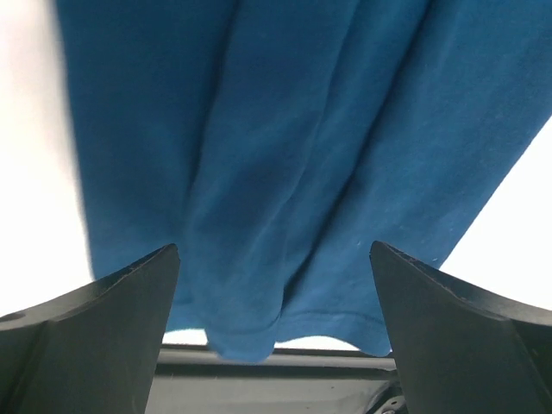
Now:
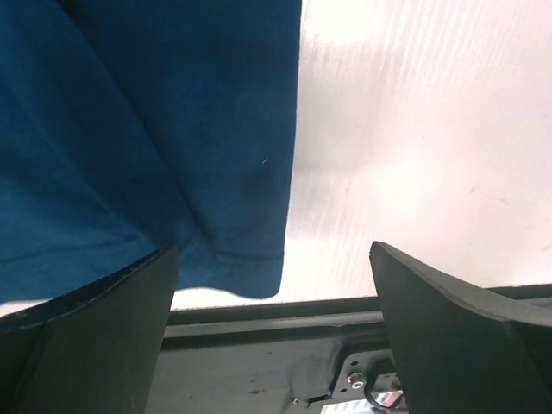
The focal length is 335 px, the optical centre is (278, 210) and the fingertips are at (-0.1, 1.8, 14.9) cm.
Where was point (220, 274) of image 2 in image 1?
[342, 327]
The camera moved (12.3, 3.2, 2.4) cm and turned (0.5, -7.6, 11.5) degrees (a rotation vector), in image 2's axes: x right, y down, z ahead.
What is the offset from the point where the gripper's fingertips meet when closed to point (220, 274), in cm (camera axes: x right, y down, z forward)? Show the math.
Same point in image 1: (342, 327)
Lens distortion: small
Without the rotation = (342, 327) rotated by (-0.5, 7.6, -11.5) degrees = (413, 315)
Parallax in x = 413 − 220 = 193 px
Pixels from centre = 413 − 278 = 135 px
Depth = (focal length × move right − pixels from centre × move ahead) / parallax = (335 × 12.3 − 135 × 2.4) / 193 = (4120.5 − 324) / 193 = 3796.5 / 193 = 19.7 cm
Right of the camera = (x − centre x) × depth / focal length = (220 − 278) × 19.7 / 335 = -3.4 cm
Down from the camera = (y − centre y) × depth / focal length = (274 − 210) × 19.7 / 335 = 3.8 cm
From the fingertips = (right, down, depth) − fingertips = (-3.4, 3.8, 19.7) − (-0.1, 1.8, 14.9) = (-3.3, 2.0, 4.8) cm
Between the fingers? no
